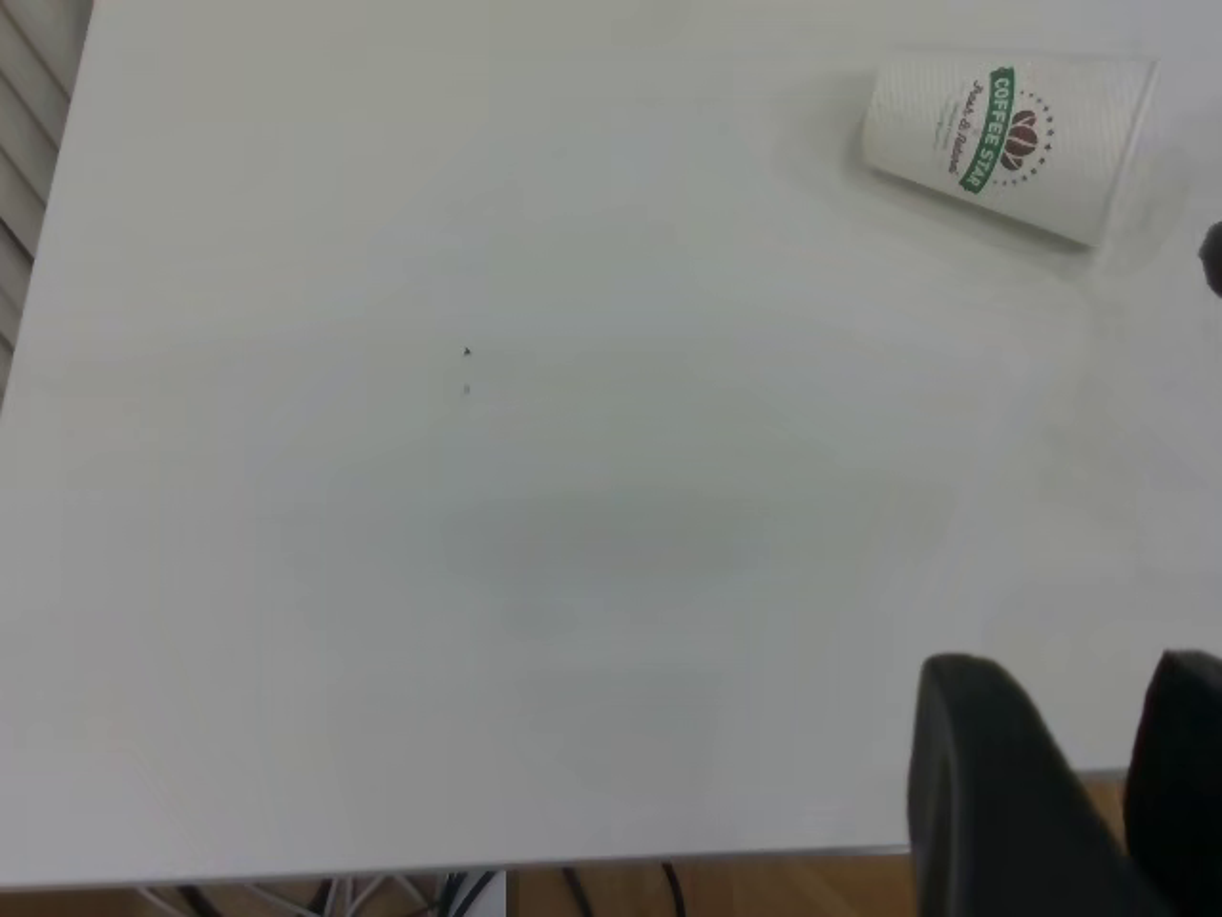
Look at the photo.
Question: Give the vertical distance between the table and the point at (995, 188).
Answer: 0.028m

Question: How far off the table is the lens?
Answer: 0.468m

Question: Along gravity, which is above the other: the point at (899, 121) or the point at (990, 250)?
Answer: the point at (899, 121)

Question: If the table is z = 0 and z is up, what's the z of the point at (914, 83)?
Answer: 0.041m

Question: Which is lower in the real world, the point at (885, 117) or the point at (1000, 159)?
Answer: the point at (885, 117)

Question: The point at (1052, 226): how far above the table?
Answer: 0.020m

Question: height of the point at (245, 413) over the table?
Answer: 0.000m

